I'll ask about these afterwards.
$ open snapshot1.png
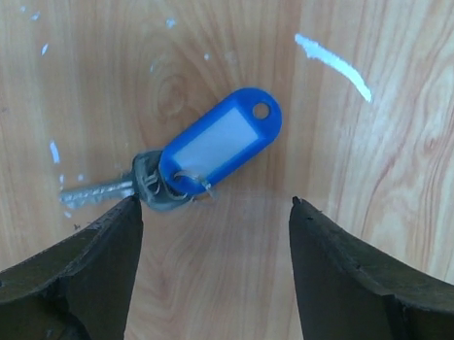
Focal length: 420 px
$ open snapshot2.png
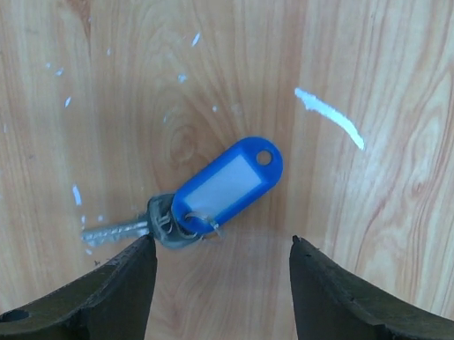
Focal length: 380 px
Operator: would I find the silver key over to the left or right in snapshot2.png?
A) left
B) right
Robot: A
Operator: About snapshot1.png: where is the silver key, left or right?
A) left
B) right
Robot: A
